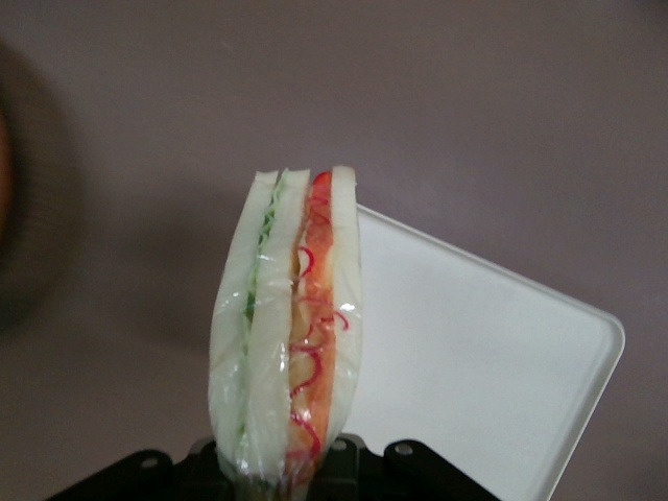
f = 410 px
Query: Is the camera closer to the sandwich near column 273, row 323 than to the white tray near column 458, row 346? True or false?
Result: True
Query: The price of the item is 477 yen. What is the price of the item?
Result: 477 yen
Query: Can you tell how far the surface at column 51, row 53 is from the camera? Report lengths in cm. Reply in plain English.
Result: The photo places the surface at column 51, row 53 at a depth of 33.8 cm.
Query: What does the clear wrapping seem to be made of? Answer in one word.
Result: Plastic
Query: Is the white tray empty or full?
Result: The part of the white tray in view is empty.
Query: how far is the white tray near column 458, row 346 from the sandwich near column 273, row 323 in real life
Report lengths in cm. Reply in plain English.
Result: The Euclidean distance from the sandwich near column 273, row 323 to the white tray near column 458, row 346 measures 32.8 cm.
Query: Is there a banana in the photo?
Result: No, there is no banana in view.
